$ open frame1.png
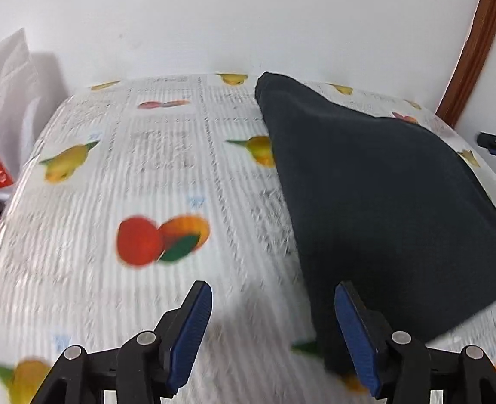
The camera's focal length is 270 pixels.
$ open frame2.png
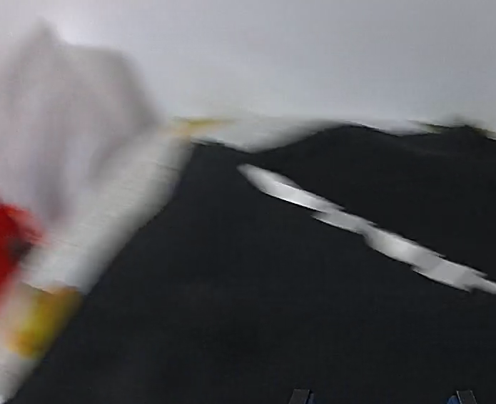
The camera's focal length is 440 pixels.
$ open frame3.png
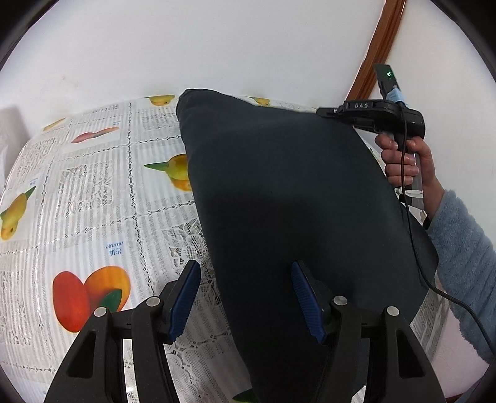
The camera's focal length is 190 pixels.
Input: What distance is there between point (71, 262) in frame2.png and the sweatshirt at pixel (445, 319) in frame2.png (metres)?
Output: My estimate is 0.281 meters.
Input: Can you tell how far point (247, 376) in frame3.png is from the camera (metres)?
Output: Depth: 0.098 meters.
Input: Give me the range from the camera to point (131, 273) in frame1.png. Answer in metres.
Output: The camera is 0.185 meters from point (131, 273) in frame1.png.
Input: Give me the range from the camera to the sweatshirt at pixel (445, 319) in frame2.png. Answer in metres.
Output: Its depth is about 0.184 meters.
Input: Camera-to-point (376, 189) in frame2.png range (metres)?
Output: That's 0.265 meters.
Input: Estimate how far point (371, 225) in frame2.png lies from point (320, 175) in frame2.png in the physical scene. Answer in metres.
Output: Estimated: 0.061 meters.
